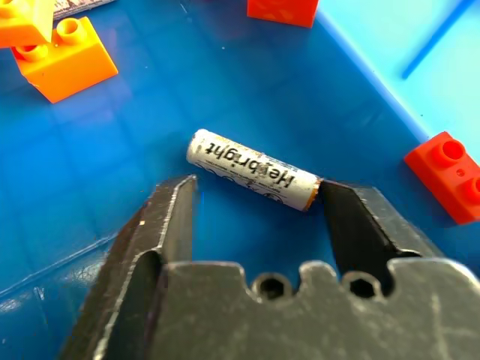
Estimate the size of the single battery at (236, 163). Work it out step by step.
True span ≈ 4.9 cm
Edges: (189, 143), (315, 196)
Span in the image = sqrt((315 - 189)^2 + (196 - 143)^2) = 137 px
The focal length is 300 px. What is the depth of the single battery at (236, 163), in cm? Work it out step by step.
Distance from the camera = focal length * true span / span in the image = 300 * 4.9 / 137 = 10.7 cm
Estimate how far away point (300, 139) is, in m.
0.119
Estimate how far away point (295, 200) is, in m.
0.103
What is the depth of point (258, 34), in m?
0.139
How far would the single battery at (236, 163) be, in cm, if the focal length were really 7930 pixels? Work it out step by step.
Distance from the camera = focal length * true span / span in the image = 7930 * 4.9 / 137 = 283.6 cm
